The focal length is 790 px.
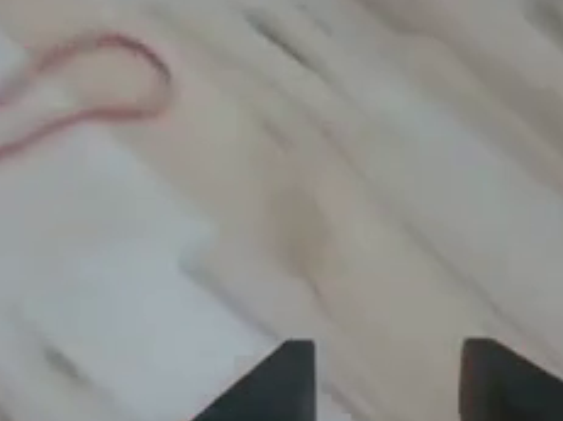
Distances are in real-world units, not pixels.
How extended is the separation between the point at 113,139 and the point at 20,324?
7.7 centimetres

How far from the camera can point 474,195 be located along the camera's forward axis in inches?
12.70

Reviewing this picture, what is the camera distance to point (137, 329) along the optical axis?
0.904 feet

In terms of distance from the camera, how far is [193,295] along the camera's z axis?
0.28m

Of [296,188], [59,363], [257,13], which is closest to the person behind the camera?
[59,363]

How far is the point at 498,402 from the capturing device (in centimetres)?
8.7

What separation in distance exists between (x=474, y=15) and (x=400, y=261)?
0.13 meters

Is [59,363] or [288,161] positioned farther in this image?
[288,161]

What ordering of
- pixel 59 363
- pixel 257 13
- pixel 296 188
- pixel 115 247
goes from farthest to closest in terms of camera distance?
pixel 257 13, pixel 296 188, pixel 115 247, pixel 59 363

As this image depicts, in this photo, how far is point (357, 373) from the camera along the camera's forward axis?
28.3 centimetres

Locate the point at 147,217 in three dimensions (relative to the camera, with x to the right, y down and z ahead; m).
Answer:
(-0.049, 0.003, 0.293)

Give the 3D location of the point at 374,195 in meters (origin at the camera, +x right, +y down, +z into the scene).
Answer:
(0.037, -0.006, 0.314)

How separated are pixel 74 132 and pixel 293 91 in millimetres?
88

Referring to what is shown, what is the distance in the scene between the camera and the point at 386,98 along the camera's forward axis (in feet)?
1.09

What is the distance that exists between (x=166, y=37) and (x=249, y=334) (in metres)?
0.13

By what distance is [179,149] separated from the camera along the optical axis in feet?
1.01

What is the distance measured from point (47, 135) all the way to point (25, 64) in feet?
0.10

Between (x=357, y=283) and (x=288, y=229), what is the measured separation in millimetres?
33

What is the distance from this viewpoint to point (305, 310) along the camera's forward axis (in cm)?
28.9

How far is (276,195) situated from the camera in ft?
1.00

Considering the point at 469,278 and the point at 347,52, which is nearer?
the point at 469,278

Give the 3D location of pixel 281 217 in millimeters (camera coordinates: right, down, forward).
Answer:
(0, 3, 303)

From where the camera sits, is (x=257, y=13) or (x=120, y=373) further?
(x=257, y=13)
